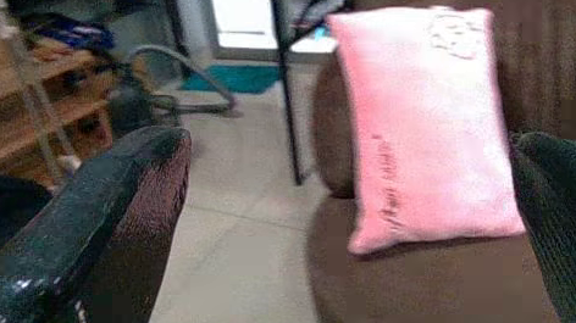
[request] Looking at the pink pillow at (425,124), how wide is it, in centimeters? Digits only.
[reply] 23.5
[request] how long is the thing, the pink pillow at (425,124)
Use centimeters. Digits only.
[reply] 36.8
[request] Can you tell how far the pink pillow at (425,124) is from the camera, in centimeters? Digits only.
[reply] 73.9
